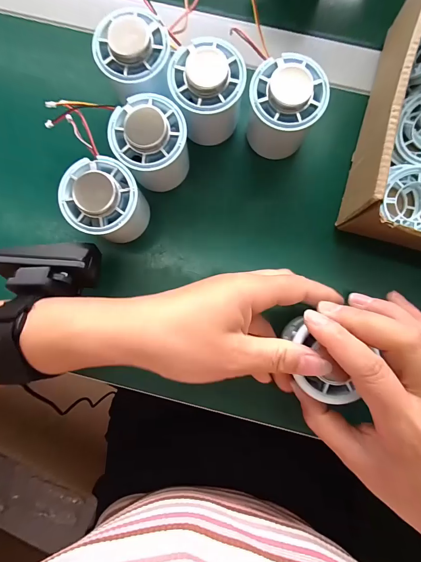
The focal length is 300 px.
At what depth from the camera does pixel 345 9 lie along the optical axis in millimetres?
283

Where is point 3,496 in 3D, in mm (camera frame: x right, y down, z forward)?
(-641, 666, 918)

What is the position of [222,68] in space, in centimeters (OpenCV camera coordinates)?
(0.9, -15.1, 21.0)

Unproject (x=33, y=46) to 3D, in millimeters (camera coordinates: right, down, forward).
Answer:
(-313, -414, 524)

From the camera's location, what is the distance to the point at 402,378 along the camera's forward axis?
0.557ft

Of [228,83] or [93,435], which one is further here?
[93,435]

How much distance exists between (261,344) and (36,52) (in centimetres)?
66.5

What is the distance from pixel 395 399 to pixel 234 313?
9.8 cm

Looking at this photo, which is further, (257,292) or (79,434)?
(79,434)

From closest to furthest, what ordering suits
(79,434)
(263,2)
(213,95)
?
(213,95) → (263,2) → (79,434)

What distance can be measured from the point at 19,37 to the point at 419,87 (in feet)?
2.016

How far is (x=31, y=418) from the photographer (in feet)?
1.738

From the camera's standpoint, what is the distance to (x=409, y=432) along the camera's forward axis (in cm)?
16.0

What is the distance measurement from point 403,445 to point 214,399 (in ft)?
1.349

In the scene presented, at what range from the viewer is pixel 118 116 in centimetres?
21.2

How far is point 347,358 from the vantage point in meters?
0.170

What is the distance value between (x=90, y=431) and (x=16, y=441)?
121mm

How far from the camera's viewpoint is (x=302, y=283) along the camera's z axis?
0.201 meters

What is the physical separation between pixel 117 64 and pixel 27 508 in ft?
3.997

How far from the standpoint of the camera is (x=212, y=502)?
0.743 feet

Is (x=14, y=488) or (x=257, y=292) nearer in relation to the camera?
(x=257, y=292)

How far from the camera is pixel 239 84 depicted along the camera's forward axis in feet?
0.697

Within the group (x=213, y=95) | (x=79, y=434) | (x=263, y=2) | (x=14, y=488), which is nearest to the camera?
(x=213, y=95)
